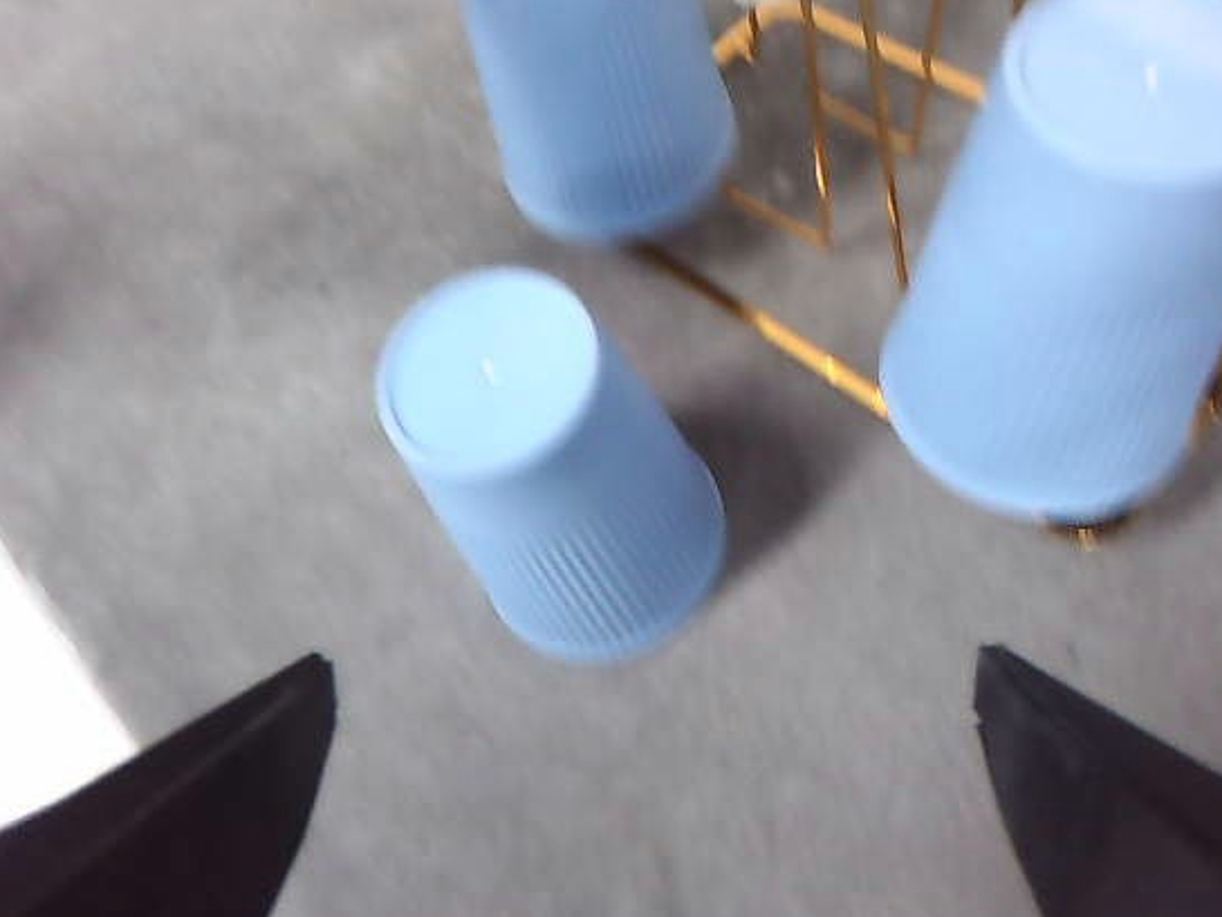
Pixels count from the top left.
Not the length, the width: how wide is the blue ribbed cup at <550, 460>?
2.5 inches
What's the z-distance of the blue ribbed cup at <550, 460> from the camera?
9.2 inches
